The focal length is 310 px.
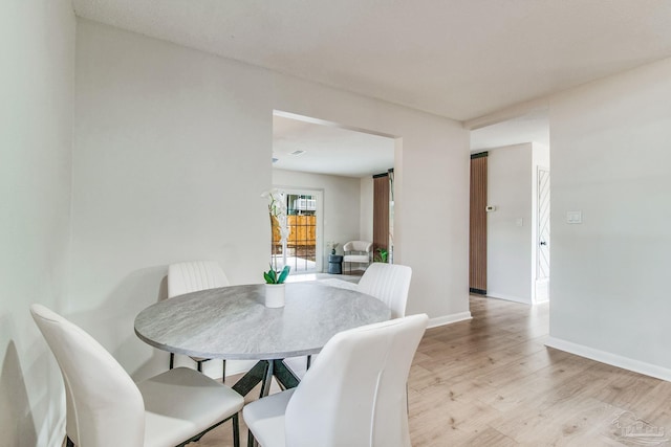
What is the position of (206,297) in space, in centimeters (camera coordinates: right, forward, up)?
(-70, 166, -40)

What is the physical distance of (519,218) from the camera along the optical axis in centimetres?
478

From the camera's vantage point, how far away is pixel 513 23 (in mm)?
1981

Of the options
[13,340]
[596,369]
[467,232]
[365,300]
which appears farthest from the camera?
[467,232]

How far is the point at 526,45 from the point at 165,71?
2.61 metres

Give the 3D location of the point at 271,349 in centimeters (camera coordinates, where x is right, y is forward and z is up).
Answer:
(-21, 99, -41)

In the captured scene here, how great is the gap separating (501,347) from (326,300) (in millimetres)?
2248

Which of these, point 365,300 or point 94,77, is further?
point 94,77

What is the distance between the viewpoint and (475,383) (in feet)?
7.38

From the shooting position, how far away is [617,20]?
1936 millimetres

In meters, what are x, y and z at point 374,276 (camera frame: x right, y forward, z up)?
(0.27, 2.13, -0.37)

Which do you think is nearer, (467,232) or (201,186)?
(201,186)

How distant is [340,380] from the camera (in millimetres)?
820

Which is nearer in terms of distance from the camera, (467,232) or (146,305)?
(146,305)

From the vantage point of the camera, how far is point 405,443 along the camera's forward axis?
99 cm

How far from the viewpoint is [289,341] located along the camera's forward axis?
1056mm

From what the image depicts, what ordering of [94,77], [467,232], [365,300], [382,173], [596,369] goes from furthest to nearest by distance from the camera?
1. [382,173]
2. [467,232]
3. [596,369]
4. [94,77]
5. [365,300]

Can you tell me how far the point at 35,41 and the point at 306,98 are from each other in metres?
1.86

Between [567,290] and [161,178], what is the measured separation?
12.0 feet

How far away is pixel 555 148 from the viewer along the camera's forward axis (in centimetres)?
304

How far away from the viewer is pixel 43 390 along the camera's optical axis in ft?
4.64

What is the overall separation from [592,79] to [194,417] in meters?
3.79

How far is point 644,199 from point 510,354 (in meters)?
1.68
